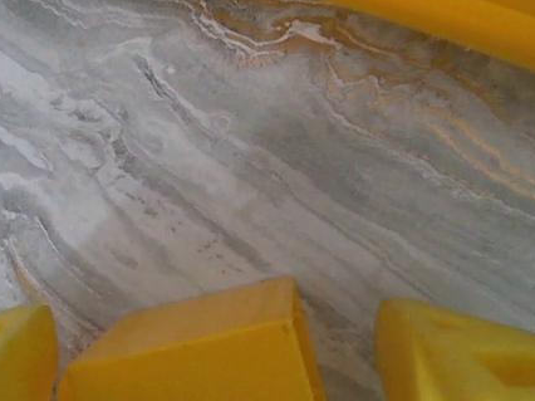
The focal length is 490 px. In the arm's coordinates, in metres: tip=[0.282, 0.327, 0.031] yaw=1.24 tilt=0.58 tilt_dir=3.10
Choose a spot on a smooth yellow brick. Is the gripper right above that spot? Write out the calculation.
Smooth yellow brick: at (196, 366)
Going straight down, the gripper lands at: (215, 325)
Offset right in the image ≈ 0.001 m
Offset up in the image ≈ -0.002 m
Image right, in the arm's axes = (cos(yaw), sin(yaw)) = (cos(1.24), sin(1.24)) = (0.325, 0.946)
Image up, in the arm's axes = (-sin(yaw), cos(yaw)) = (-0.946, 0.325)
Move = offset right × image right + offset up × image up = 0.001 × (0.325, 0.946) + (-0.002) × (-0.946, 0.325) = (0.002, 0.000) m
Target = tip + move = (0.282, 0.327) + (0.002, 0.000) = (0.284, 0.327) m
Distance to move = √(0.002² + 0.000²) = 0.002 m
Lined up (within 0.02 m)? 0.002 < 0.02, so yes
